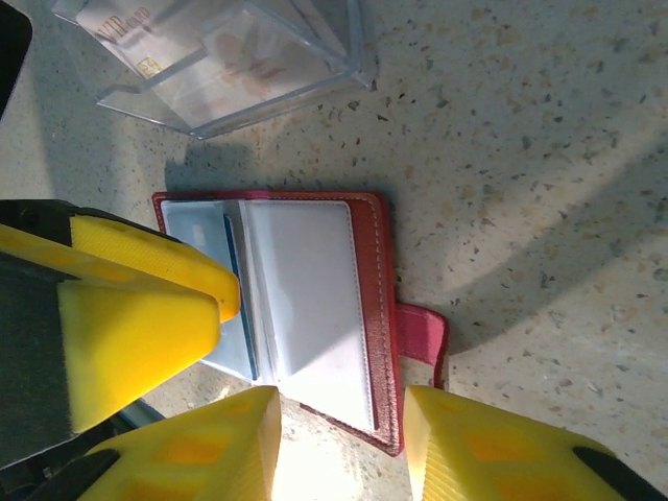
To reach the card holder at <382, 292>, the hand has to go right.
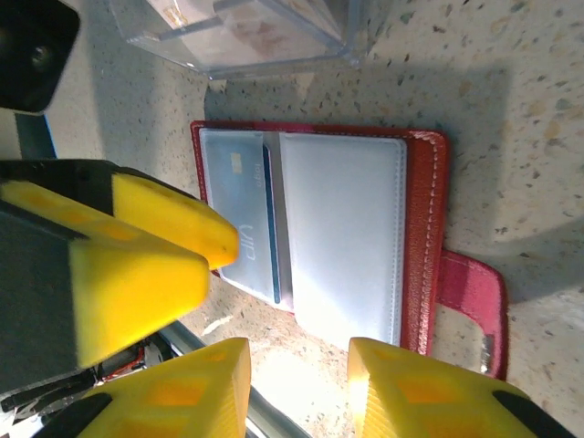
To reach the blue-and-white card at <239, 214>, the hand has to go left.
